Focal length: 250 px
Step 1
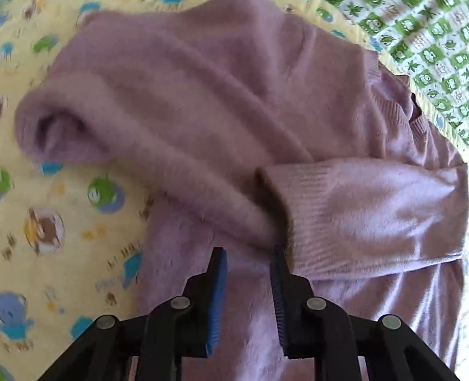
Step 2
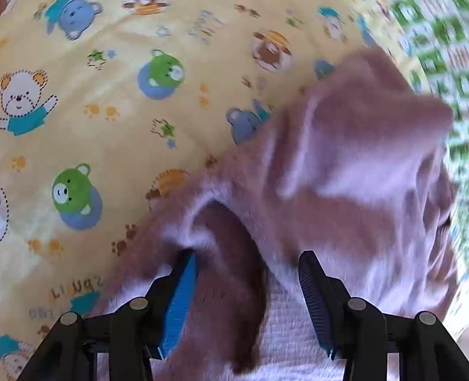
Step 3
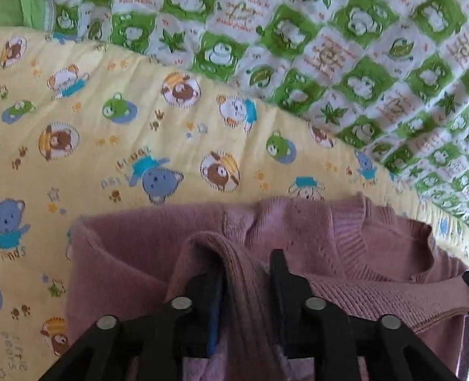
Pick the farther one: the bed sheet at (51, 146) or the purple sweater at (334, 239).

purple sweater

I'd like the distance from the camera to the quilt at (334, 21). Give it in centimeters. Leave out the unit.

14.9

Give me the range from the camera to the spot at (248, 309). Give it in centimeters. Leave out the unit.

9.5

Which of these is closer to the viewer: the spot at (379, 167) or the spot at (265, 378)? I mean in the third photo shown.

spot at (265, 378)

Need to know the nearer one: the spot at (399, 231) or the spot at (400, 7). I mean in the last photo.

spot at (400, 7)

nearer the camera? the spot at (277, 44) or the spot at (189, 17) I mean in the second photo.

spot at (189, 17)

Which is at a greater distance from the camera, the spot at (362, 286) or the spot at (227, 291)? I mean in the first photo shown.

spot at (362, 286)

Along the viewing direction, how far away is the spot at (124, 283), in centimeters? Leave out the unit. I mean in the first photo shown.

13.0

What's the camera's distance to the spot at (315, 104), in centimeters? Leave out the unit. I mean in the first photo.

21.4

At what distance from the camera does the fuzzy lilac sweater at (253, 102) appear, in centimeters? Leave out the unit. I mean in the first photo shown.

17.2

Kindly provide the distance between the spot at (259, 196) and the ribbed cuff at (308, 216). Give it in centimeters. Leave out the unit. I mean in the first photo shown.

3.6

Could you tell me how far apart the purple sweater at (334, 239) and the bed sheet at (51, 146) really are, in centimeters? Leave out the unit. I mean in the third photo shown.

21.4

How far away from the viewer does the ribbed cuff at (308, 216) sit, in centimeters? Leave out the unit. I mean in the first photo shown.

16.3

